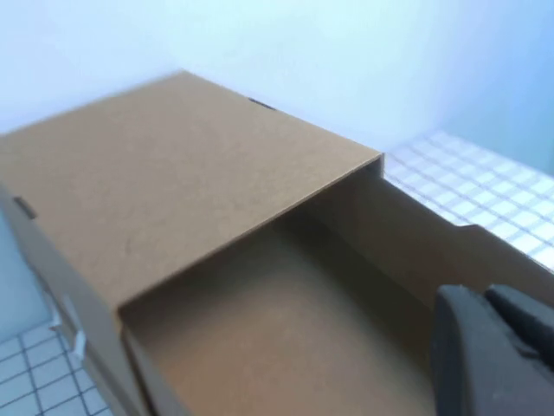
Taking depth into account, the open drawer at pixel [285, 320] and the pale wall at pixel [347, 52] are 45.8 centimetres apart.
Relative to the camera, the sleeve at pixel [174, 174] sits at a depth of 48.6 centimetres.
The range from the camera to the pale wall at pixel [347, 52] is 80.8 centimetres.
Looking through the camera, the open drawer at pixel [285, 320] is about 54.1 centimetres away.
The vector from point [491, 87] to the sleeve at pixel [174, 174] has a length of 79.6 centimetres.
